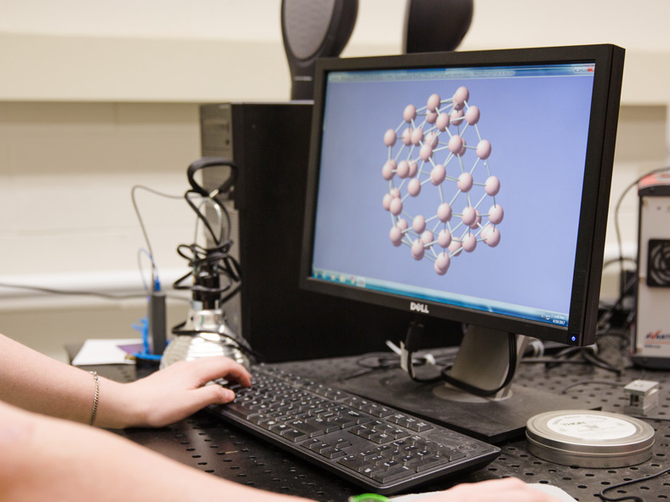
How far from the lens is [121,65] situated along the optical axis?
1.77 m

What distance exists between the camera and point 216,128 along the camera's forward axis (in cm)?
122

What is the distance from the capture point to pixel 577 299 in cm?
74

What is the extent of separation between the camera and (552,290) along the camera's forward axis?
0.77 metres

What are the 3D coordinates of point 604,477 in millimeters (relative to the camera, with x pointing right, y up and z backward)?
(253, -213, -701)

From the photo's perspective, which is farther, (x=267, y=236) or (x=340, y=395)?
(x=267, y=236)

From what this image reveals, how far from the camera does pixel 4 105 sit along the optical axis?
177 cm

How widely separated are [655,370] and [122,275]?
1.23 metres

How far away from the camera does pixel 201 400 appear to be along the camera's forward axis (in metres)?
0.86

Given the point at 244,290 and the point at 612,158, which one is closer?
the point at 612,158

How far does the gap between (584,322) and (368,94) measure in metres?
0.42

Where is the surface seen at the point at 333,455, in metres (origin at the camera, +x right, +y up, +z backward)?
(0.00, -0.19, -0.70)

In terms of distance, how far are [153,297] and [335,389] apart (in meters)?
0.40

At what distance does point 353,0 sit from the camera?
116cm

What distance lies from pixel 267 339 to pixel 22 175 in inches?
38.1

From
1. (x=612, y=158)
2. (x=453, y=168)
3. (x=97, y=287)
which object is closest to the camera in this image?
(x=612, y=158)

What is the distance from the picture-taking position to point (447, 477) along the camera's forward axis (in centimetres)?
68

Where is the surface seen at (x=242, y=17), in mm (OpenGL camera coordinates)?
(-232, 585, -1903)

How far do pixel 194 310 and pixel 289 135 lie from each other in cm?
30

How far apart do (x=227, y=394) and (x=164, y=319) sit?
34 centimetres

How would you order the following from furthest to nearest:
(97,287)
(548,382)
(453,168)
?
(97,287)
(548,382)
(453,168)

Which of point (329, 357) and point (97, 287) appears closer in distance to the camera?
point (329, 357)

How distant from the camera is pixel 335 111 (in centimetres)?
103
